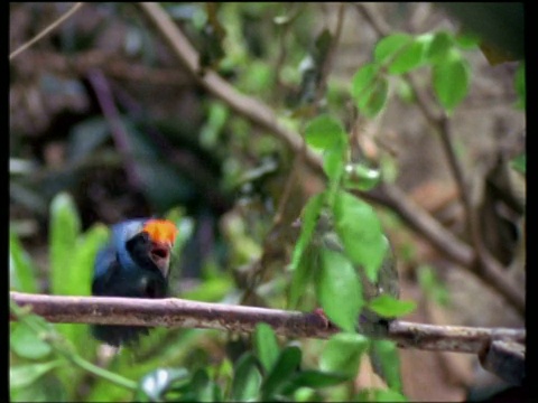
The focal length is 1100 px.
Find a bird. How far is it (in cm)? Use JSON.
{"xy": [132, 270], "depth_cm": 65.6}
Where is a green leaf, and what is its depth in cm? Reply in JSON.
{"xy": [63, 244], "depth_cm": 90.1}
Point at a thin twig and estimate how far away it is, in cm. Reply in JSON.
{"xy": [243, 318], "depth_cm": 63.7}
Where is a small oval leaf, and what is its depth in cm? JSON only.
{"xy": [339, 289], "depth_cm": 61.7}
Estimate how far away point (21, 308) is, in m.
0.625
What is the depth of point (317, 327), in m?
0.642
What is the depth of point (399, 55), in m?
0.738
